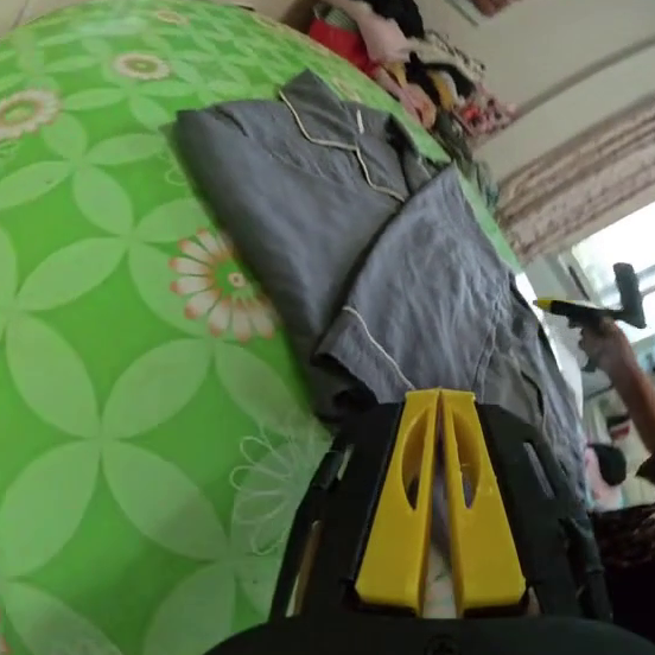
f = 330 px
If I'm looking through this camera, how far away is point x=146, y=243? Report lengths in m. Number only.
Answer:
0.183
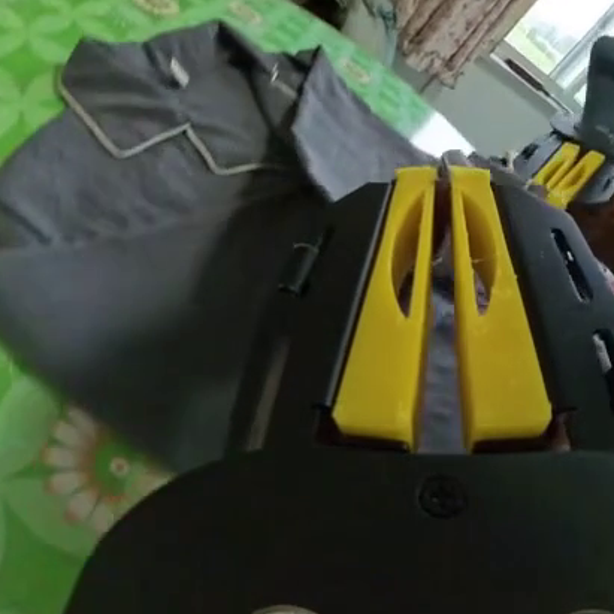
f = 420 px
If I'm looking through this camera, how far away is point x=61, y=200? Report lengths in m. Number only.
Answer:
0.257
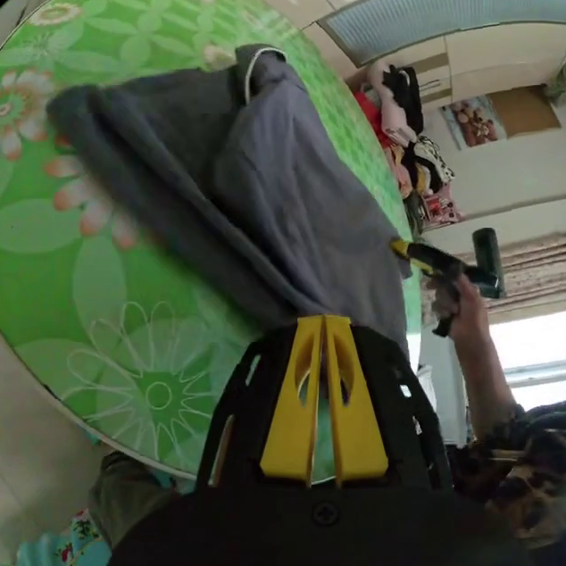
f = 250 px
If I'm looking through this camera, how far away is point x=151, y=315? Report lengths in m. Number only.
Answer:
0.140
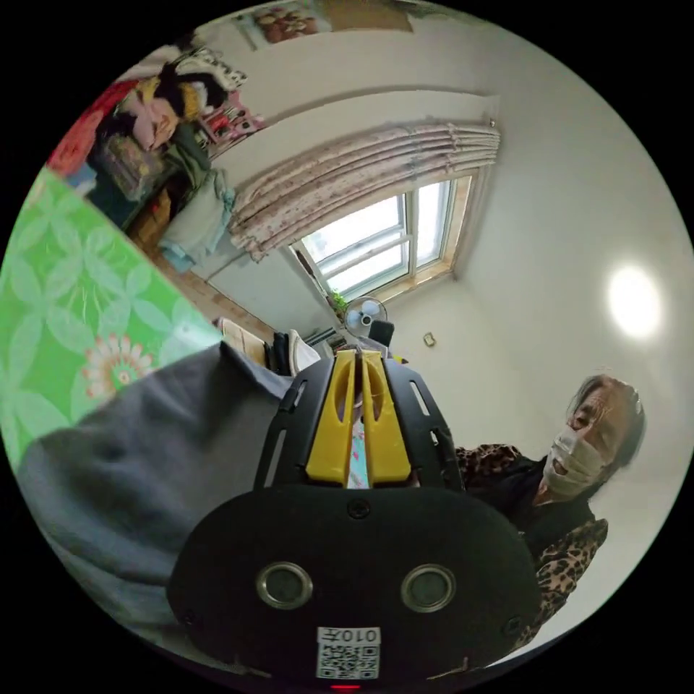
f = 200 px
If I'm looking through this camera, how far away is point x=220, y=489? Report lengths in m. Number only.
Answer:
0.154
